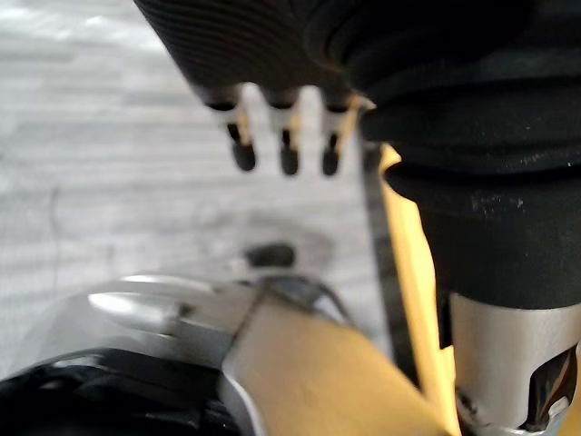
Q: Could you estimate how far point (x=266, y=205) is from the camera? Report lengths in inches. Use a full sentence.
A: By my estimate, point (x=266, y=205) is 23.2 in from the camera.
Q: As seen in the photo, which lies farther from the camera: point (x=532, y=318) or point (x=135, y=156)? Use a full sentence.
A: Checking point (x=532, y=318) against point (x=135, y=156), the farther from the camera turns out to be point (x=135, y=156).
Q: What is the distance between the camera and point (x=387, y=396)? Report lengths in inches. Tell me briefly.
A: The camera depth at point (x=387, y=396) is 6.3 in.
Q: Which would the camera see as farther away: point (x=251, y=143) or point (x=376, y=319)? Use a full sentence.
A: In terms of distance to the camera, between point (x=251, y=143) and point (x=376, y=319) the larger belongs to point (x=376, y=319).
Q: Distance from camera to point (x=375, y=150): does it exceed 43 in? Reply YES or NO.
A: NO.
